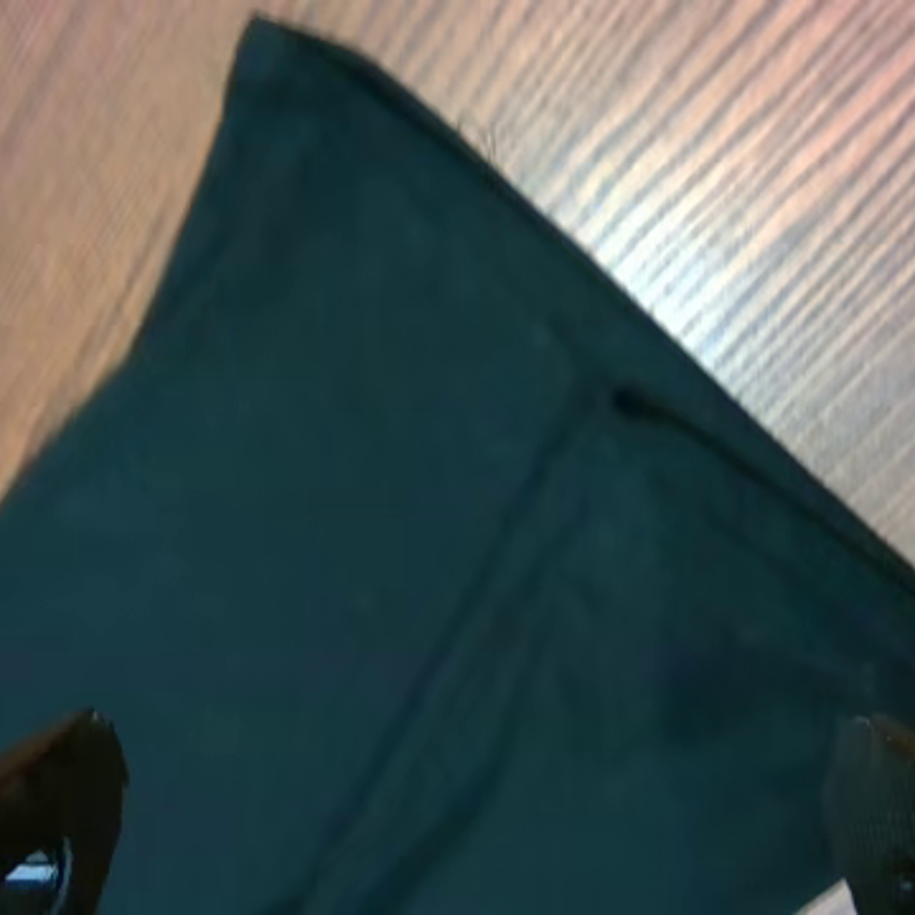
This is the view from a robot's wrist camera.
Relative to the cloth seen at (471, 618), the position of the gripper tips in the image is lower.
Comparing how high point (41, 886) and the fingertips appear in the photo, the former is lower.
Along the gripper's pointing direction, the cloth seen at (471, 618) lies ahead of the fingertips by 17 cm.
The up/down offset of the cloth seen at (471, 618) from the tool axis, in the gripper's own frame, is 10 cm down.
